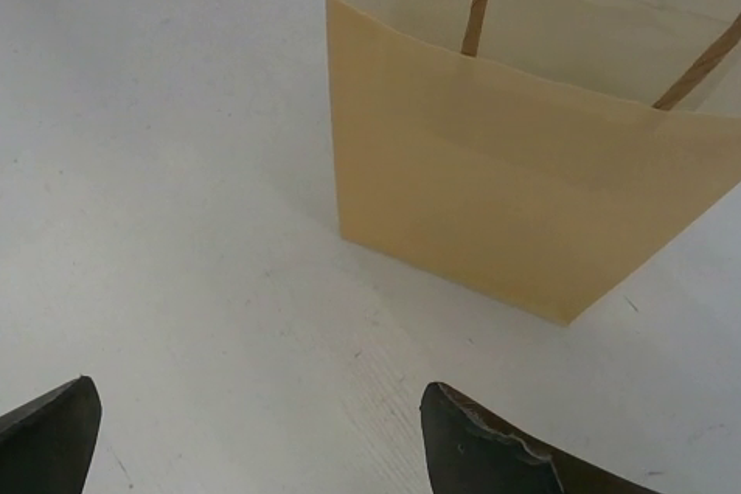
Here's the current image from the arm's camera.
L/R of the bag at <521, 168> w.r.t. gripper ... Right.
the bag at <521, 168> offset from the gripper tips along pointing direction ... 114 mm.
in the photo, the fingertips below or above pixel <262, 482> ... Above.
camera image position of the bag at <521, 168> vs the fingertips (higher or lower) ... Higher.
